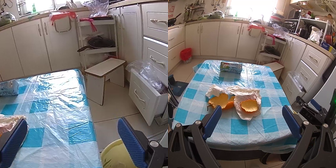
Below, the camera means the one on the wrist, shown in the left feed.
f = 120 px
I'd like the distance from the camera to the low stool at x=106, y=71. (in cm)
Looks like 86.3 cm.
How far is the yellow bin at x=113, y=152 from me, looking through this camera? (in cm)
It's roughly 39.1 cm from the lens.
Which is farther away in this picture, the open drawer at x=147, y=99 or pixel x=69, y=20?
It would be pixel x=69, y=20.
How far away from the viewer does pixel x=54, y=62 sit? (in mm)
Close to 1392 mm.
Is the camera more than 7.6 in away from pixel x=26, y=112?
yes
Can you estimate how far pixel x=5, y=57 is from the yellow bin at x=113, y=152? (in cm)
About 151.8 cm apart.
